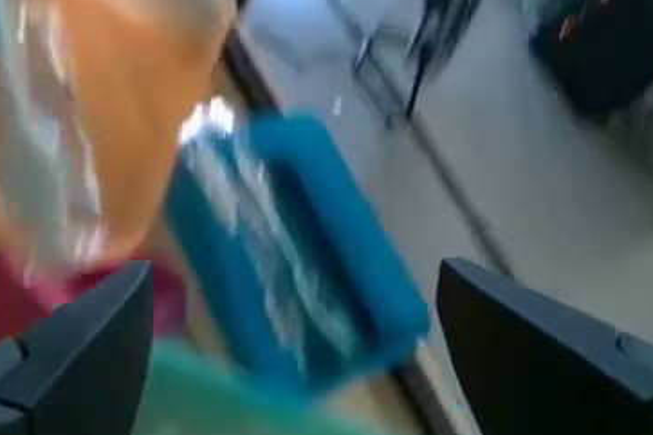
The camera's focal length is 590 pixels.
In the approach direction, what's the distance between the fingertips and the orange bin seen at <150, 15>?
I'd say 42 centimeters.
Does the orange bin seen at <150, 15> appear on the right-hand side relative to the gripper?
no
